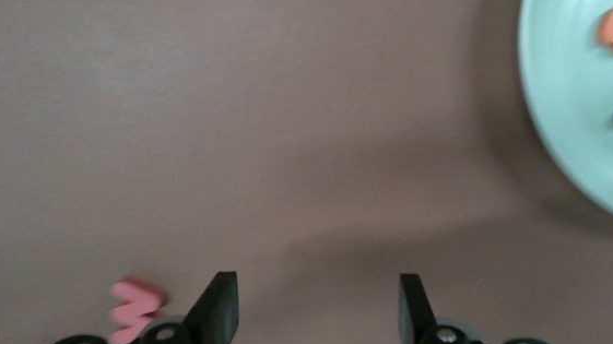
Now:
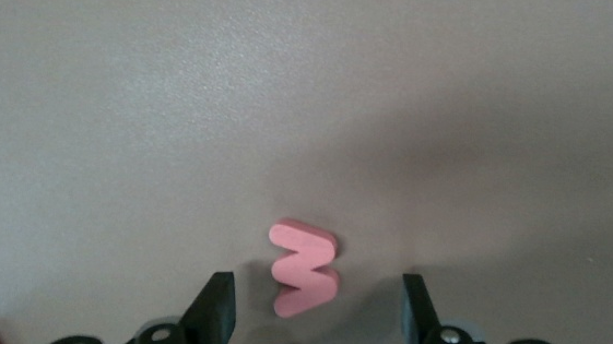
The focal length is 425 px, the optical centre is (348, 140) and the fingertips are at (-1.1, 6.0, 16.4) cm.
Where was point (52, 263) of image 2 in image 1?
out of view
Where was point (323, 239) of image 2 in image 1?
[153, 294]
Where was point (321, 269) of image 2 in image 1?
[150, 314]
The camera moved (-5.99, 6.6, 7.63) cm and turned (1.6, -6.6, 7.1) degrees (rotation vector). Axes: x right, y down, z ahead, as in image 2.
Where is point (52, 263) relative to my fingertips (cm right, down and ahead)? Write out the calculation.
In image 1: out of view, so can't triangulate
Depth by eye ≈ 17.2 cm
Right of the camera ≈ -12.1 cm
Down from the camera ≈ 5.1 cm
From the fingertips = (right, down, depth) − fingertips = (-12.1, 5.1, 17.2) − (-1.1, 6.0, 16.4) = (-11.0, -0.9, 0.8) cm
Between the fingers? no
